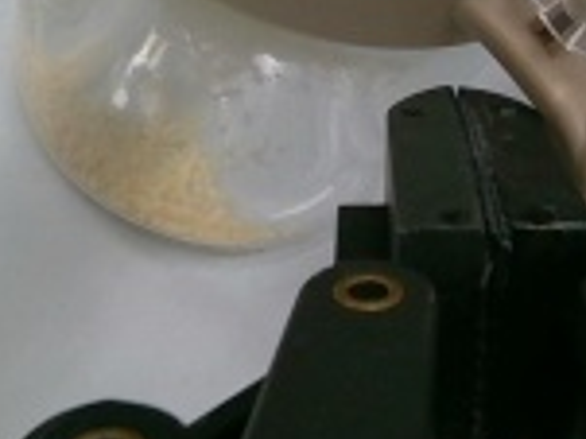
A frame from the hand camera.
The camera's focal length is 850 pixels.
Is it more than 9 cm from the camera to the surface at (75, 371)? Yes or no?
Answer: yes
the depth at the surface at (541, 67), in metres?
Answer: 0.093 m
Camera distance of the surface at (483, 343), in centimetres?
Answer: 8.2 cm
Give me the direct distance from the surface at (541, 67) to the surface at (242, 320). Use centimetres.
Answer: 8.8 cm
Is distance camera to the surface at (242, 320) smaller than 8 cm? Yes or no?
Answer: no
